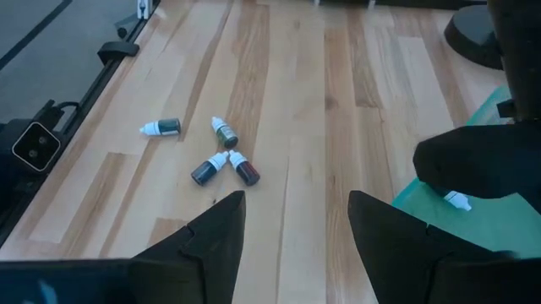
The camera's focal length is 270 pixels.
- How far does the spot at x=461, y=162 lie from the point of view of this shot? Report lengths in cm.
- 14.0 cm
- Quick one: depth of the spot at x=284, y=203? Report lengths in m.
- 0.301 m
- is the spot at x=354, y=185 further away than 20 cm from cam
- Yes
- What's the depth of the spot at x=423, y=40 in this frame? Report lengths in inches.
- 18.8 in
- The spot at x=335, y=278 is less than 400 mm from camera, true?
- Yes
